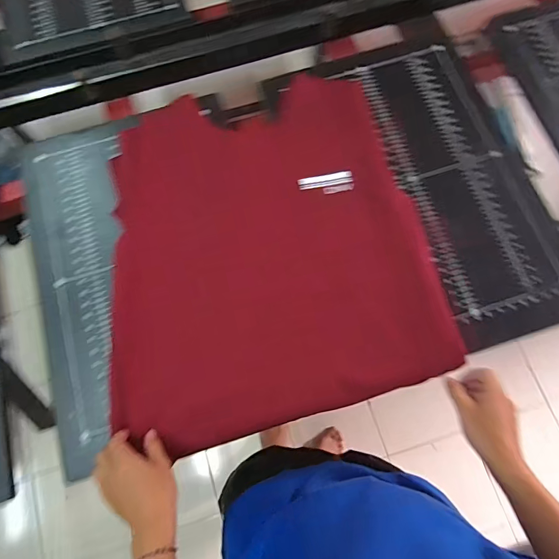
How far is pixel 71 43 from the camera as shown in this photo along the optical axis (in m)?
0.735

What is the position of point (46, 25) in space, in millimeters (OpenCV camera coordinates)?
(-494, -540, 751)

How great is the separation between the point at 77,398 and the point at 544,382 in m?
1.616

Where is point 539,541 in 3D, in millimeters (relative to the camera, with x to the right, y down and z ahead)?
(285, 287, 436)

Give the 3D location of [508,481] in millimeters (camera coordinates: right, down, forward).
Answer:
(271, 239, 466)

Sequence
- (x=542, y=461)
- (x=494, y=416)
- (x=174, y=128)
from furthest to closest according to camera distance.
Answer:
1. (x=542, y=461)
2. (x=174, y=128)
3. (x=494, y=416)

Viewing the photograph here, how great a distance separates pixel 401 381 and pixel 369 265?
190 millimetres

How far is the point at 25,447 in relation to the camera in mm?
1405

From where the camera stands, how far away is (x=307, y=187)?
0.665m

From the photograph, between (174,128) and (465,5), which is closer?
(174,128)

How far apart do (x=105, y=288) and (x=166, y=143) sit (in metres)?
0.286

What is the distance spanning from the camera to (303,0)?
0.771 m

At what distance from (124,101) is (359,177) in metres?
0.502

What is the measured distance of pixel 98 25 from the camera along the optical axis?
75.2 cm

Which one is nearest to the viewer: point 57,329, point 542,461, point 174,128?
point 57,329

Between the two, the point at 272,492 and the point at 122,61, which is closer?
the point at 272,492

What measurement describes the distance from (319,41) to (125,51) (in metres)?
0.398

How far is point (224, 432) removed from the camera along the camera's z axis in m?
0.600

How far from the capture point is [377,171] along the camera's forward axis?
653 millimetres

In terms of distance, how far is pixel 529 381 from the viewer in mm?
1487

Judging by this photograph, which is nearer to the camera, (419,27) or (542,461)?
(419,27)

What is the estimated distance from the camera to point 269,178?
26.43 inches

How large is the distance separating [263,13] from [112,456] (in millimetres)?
879
